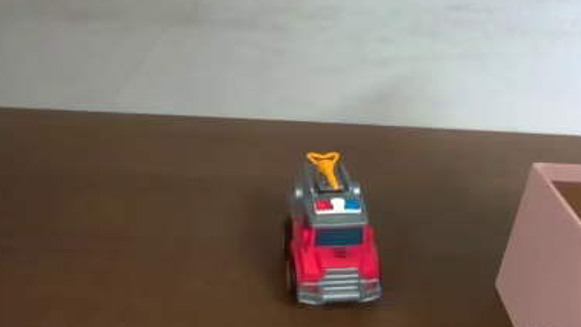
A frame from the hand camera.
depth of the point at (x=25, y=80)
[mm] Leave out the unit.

636

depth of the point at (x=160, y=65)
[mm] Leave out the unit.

613

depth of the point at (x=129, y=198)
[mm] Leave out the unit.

460

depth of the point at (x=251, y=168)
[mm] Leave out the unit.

521

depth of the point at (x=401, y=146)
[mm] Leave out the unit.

575

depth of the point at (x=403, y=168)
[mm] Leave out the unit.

528

